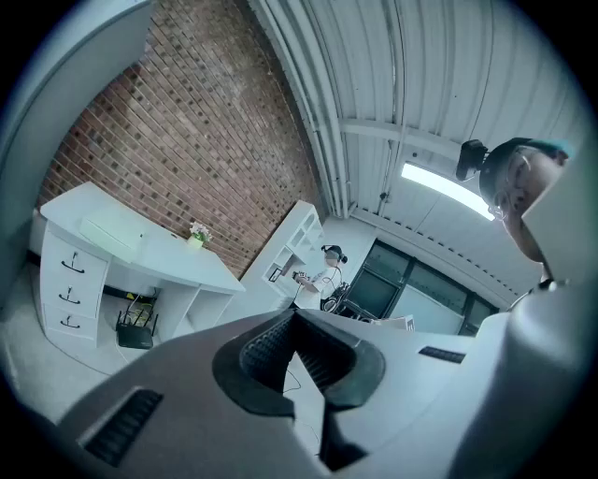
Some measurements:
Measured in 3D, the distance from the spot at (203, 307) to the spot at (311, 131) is 2.28 m.
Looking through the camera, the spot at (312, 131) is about 1.47 m away.
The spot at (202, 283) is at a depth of 0.70 m.
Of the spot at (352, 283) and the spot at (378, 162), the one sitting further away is the spot at (352, 283).
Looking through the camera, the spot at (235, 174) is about 1.18 m away.
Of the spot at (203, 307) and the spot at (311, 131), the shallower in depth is the spot at (203, 307).
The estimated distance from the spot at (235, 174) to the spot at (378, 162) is 1.93 m.
